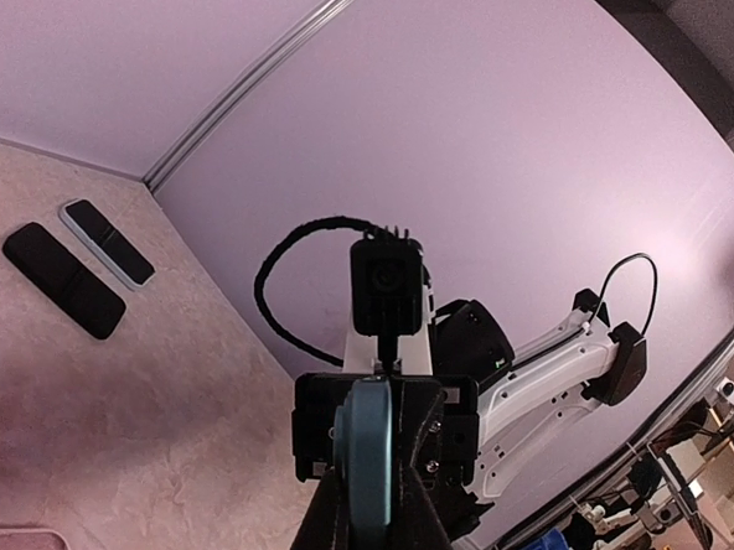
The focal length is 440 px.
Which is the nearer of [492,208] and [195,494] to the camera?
[195,494]

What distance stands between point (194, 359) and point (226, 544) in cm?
24.6

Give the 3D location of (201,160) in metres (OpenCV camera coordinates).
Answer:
(-0.337, -0.233, 0.830)

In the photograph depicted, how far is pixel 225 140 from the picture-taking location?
0.821m

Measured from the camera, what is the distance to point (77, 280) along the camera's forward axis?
39.8cm

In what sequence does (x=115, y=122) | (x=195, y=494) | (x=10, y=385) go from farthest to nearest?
(x=115, y=122)
(x=195, y=494)
(x=10, y=385)

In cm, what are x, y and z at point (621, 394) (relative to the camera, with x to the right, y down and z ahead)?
(31.6, 14.9, 46.8)

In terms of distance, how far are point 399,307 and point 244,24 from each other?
682 millimetres

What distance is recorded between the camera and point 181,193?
83.6cm

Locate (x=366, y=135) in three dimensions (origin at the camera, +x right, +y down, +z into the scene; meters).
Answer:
(-0.001, -0.254, 0.773)

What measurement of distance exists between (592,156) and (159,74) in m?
0.766

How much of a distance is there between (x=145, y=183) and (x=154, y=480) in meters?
0.670

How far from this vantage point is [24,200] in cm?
40.8

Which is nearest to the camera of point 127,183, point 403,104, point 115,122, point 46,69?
point 46,69

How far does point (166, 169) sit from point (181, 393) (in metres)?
0.547

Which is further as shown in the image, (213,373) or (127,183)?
(127,183)

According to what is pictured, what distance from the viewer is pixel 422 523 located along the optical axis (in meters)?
0.069

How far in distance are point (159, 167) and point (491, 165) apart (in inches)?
25.53

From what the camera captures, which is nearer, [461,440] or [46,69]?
[461,440]

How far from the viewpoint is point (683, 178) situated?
67.2 centimetres

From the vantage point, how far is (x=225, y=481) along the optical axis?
15.57 inches

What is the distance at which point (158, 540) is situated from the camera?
273mm

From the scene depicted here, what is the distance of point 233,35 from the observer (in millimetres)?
672
